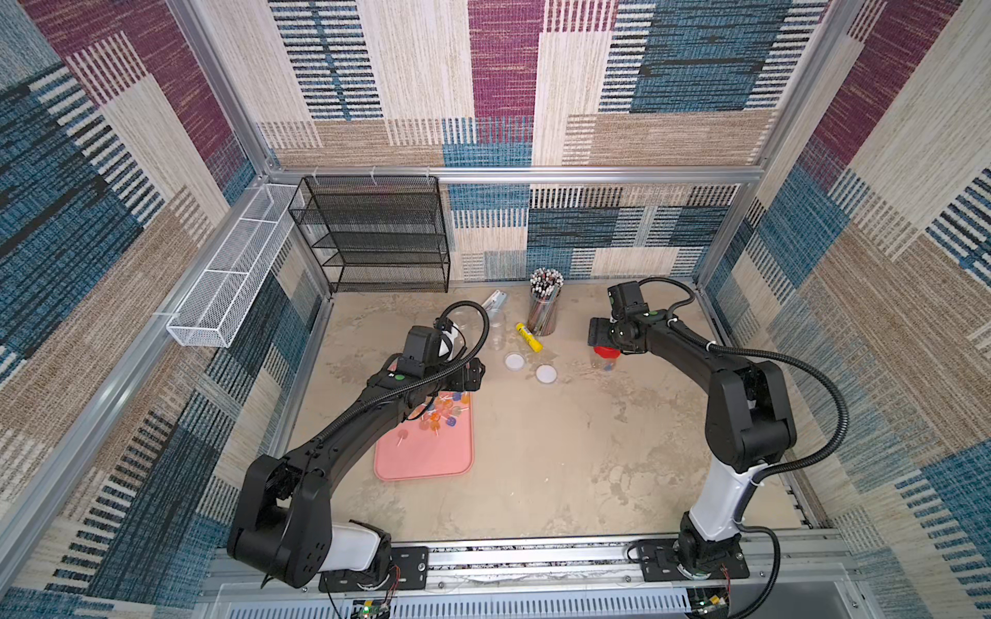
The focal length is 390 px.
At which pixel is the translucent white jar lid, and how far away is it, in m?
(515, 362), 1.046 m
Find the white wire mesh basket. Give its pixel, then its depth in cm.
(209, 316), 71.2 cm
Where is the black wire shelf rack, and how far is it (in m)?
(368, 233), 1.126 m
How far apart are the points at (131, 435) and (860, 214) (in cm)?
128.8
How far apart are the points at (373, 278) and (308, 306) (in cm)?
20.7
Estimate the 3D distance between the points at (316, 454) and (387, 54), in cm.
74.5
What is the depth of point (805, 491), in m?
0.873
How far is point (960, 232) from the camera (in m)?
0.559
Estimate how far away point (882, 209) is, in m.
0.670
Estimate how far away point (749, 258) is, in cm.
104.2
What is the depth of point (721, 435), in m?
0.527
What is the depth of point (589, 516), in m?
0.812
